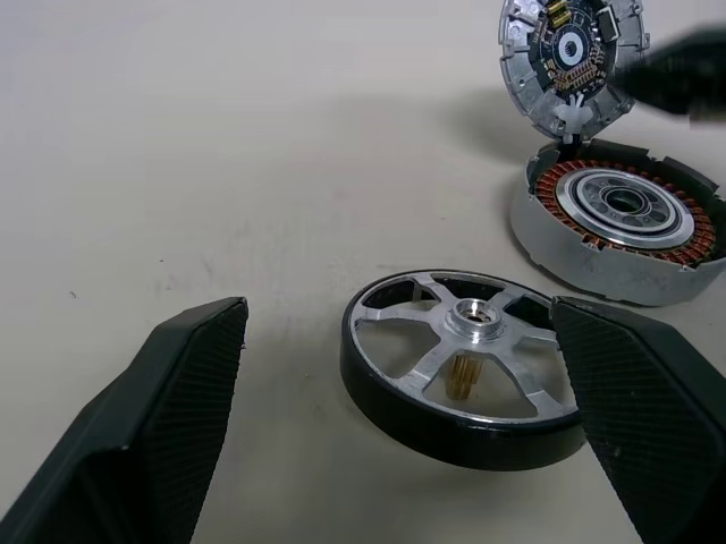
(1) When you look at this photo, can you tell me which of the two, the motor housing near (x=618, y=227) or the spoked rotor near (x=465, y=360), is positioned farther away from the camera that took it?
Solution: the motor housing
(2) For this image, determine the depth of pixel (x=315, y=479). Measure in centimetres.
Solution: approximately 12.8cm
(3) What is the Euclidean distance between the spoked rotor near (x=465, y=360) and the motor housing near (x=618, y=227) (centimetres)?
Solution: approximately 9.5cm
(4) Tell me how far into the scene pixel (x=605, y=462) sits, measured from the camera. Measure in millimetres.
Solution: approximately 81mm
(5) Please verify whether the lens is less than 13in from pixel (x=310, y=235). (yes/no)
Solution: yes
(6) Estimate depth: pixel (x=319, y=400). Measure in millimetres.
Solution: approximately 148mm
